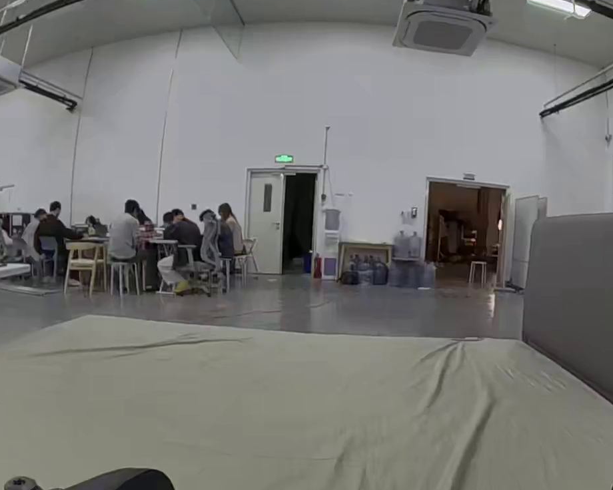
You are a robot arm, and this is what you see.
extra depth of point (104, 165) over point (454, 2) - 4.49m
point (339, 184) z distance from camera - 7.21m
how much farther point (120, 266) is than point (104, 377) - 3.95m
